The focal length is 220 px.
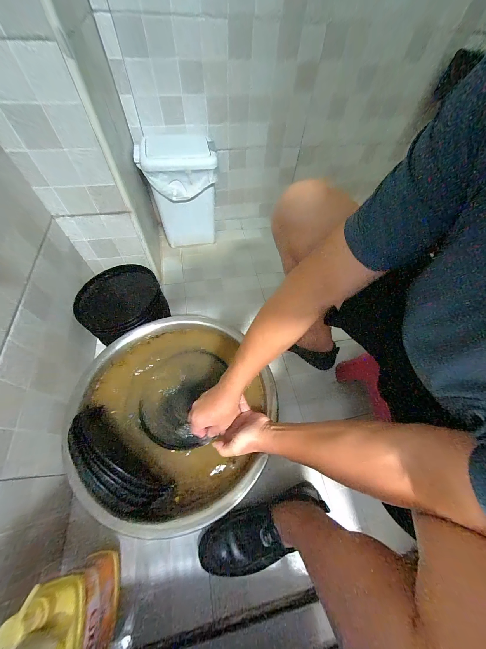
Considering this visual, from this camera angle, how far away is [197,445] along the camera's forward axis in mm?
476

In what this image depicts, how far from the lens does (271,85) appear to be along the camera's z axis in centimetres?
87.5

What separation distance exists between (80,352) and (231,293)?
1.731ft

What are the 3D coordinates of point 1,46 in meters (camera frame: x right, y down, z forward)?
(-0.405, -0.464, 0.370)

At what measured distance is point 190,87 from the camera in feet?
2.579

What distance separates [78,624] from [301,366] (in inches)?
25.64

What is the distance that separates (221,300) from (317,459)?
63.5cm

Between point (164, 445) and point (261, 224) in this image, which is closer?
point (164, 445)

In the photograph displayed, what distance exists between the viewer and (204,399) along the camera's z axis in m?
0.418

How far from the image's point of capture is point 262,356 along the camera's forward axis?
0.376 metres

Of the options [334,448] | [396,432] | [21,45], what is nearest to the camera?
[396,432]

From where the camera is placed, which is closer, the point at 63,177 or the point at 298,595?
the point at 298,595

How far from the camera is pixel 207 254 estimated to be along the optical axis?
0.996 meters

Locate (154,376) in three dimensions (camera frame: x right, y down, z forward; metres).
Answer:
(-0.225, 0.133, 0.564)

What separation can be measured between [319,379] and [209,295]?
0.506 meters

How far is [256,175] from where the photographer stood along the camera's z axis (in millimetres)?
1007

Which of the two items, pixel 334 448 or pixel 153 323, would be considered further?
pixel 153 323

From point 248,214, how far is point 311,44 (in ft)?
1.882

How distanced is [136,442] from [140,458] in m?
0.035

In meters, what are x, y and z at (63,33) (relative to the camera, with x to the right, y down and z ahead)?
(-0.315, -0.510, 0.388)

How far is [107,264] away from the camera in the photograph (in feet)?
2.508

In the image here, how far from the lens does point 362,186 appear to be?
416 millimetres

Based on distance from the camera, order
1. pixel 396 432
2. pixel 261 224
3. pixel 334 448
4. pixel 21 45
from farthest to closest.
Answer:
pixel 261 224 > pixel 21 45 > pixel 334 448 > pixel 396 432
